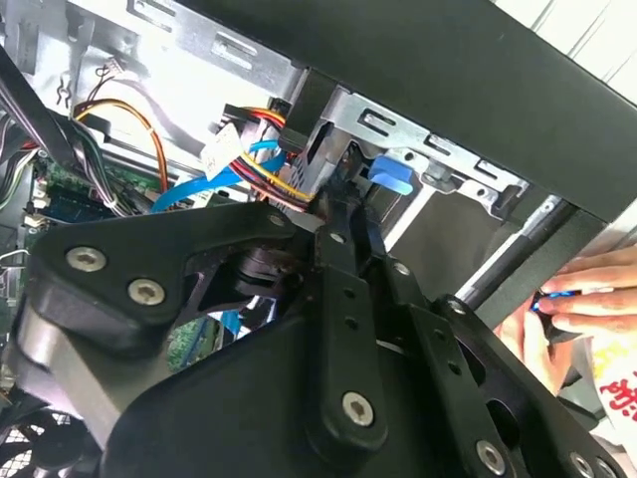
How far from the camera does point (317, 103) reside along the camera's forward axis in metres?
0.118

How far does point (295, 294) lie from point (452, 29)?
84 mm

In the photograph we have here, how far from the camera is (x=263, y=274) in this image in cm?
11.0

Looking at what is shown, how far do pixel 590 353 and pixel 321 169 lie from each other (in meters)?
0.623

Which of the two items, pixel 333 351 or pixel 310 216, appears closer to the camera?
pixel 333 351

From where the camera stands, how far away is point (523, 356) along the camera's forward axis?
41.3 cm

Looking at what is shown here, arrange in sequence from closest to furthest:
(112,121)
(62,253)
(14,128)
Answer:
(62,253), (14,128), (112,121)

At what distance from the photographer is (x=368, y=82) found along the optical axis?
11.2 cm

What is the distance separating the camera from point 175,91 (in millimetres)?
271

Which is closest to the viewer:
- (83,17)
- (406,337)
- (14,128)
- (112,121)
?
(406,337)

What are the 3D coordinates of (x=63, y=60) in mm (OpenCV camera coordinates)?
(-130, -91, 200)

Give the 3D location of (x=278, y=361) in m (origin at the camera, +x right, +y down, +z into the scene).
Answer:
(-0.007, 0.023, 0.074)

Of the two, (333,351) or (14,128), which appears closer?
(333,351)

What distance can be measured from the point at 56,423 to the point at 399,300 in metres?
0.366

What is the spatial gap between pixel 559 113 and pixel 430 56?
0.158 feet

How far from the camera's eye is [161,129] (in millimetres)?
286

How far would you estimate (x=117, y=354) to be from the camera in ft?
0.220

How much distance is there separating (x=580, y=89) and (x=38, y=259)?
0.146 meters

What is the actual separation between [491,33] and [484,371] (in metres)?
0.091

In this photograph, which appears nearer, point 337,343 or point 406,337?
point 337,343

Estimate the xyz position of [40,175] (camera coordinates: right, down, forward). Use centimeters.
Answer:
(-19.7, -4.4, 27.8)

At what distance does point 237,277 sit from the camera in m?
0.107

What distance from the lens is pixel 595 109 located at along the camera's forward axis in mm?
123
